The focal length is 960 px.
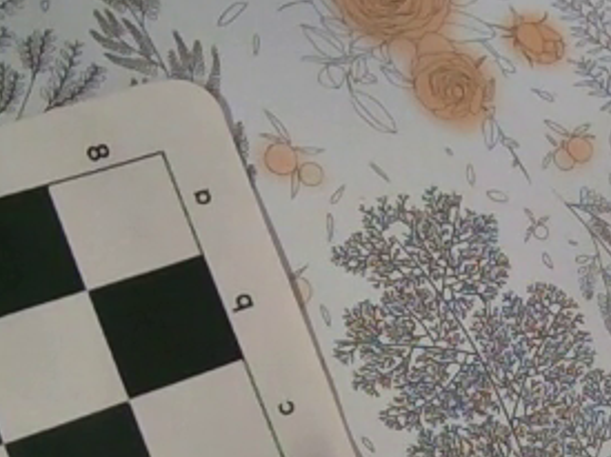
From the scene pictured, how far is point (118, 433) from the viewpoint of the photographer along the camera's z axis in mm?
308

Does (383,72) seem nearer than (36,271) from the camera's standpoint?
No

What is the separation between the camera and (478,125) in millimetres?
347

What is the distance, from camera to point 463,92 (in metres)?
0.351

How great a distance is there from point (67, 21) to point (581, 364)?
20.7cm

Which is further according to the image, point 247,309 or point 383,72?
point 383,72

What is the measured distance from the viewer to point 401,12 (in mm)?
359

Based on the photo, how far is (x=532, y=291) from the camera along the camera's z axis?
0.329m

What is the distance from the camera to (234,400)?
31.3 cm

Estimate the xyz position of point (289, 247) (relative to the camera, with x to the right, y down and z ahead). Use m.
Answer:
(-0.004, 0.007, 0.330)

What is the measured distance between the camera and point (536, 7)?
0.364 meters

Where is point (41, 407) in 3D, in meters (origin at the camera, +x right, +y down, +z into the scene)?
(-0.078, 0.055, 0.310)

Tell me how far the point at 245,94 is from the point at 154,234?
0.058 meters

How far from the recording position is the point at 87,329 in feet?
1.043

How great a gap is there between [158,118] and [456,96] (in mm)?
102

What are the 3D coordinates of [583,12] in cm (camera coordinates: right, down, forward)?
(10.7, -8.4, 36.4)

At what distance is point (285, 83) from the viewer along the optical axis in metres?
0.348

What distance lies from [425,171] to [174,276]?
3.62 inches

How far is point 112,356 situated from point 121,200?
51 millimetres
